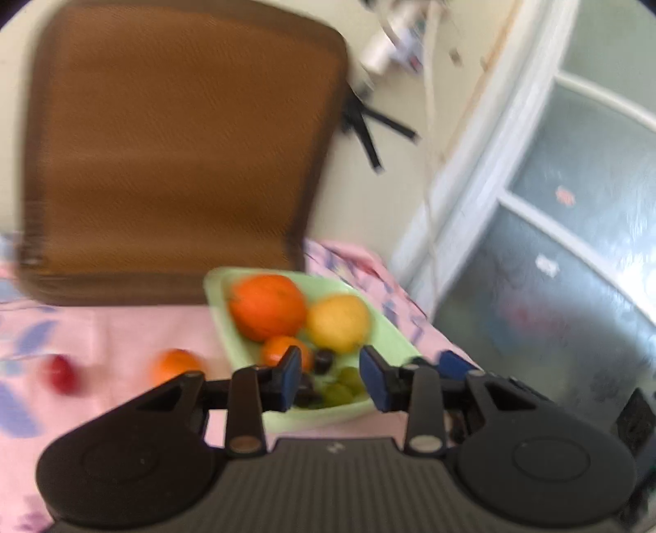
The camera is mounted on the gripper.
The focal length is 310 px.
how much farther point (114,225) is than point (289,382) (centimetres) = 16
point (486,128) depth value (centimetres) = 47
point (225,180) camera range (centimetres) = 32
measured depth of point (176,120) (centimetres) = 25
point (468,341) compared to point (249,340), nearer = point (249,340)
range point (114,225) to point (225,180) (centimetres) = 14
